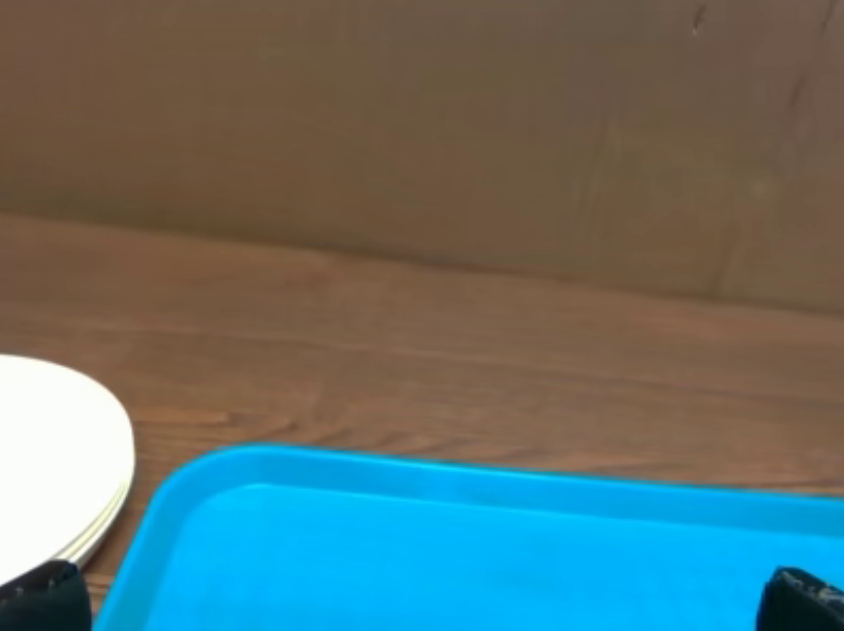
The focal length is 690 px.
Q1. Should the jaws be shifted right to match up with the tray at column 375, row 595? True or false?
A1. false

Q2. The tray: how far in front of the fingers, along the direction the hand points, in m?
A2. Along where the gripper points, the separation between its tips and the tray is 0.148 meters.

